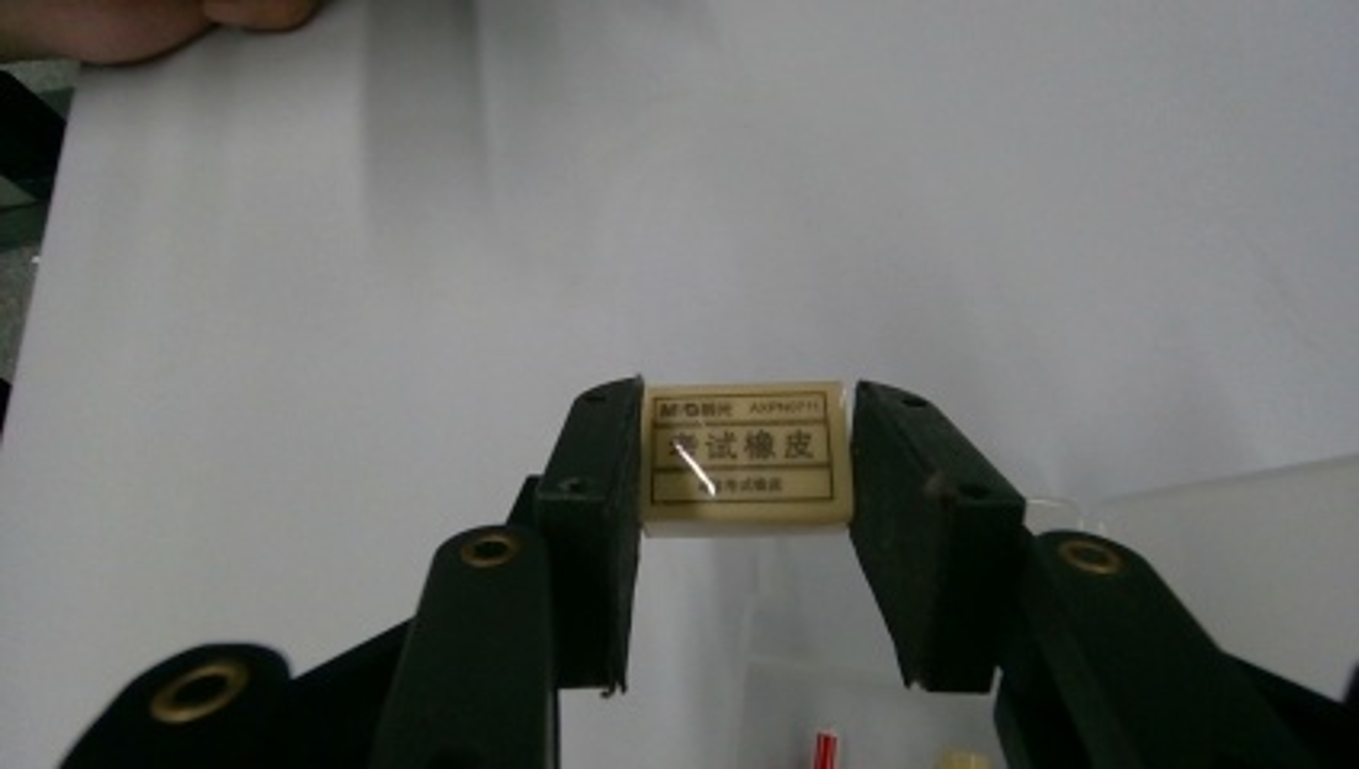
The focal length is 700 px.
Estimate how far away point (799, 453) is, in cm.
8.9
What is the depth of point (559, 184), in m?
0.221
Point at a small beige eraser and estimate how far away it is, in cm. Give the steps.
Position in the image: (742, 440)
Edge pixels: (743, 384), (747, 532)
Size in pixels = sqrt((747 - 743)^2 + (532 - 384)^2) = 148 px
Real size: about 1.9 cm
Distance from the camera = focal length * real size / size in pixels = 700 * 1.9 / 148 = 9.0 cm
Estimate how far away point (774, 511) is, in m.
0.086
